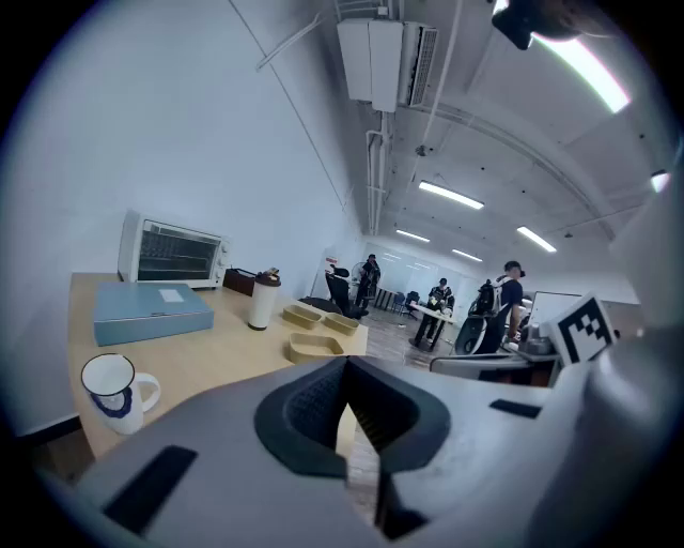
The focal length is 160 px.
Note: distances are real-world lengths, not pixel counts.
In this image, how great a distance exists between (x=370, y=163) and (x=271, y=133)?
1.89 meters

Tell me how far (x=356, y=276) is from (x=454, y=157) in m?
3.30

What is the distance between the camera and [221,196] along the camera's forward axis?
2.477ft

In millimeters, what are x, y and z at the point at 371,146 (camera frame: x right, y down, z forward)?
(395, -1859, 1945)

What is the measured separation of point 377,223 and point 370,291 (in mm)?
2138

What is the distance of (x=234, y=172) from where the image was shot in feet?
2.52

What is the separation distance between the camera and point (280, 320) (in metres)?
0.64

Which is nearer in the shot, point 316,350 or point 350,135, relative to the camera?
point 316,350

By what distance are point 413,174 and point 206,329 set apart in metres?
3.48

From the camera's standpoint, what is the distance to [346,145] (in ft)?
6.60

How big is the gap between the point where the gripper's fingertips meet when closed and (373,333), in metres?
3.39

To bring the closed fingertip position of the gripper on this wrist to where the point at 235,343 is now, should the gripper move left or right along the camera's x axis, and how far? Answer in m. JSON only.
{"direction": "left", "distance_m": 0.310}

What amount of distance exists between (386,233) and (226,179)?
469.8 cm

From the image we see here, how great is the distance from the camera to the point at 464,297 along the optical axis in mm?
4457

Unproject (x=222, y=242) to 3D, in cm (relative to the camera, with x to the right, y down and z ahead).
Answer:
(-54.3, -14.6, 61.7)

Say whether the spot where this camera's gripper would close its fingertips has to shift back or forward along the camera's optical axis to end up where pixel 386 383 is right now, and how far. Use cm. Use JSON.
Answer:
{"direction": "back", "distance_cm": 4.0}

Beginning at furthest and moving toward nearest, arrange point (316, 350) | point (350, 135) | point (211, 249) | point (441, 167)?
1. point (441, 167)
2. point (350, 135)
3. point (211, 249)
4. point (316, 350)

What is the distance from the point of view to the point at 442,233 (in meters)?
4.58

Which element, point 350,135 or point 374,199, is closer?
point 350,135

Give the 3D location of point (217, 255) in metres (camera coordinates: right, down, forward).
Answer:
(-0.566, -0.088, 0.611)

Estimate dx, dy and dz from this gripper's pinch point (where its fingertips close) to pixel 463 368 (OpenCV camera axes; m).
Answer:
(0.112, 0.041, 0.016)

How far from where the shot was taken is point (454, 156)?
209.2cm

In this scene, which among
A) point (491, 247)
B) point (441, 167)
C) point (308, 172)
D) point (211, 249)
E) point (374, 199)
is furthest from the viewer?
point (491, 247)

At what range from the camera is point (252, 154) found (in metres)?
0.83

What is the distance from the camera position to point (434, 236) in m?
4.62

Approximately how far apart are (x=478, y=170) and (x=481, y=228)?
2.21 metres
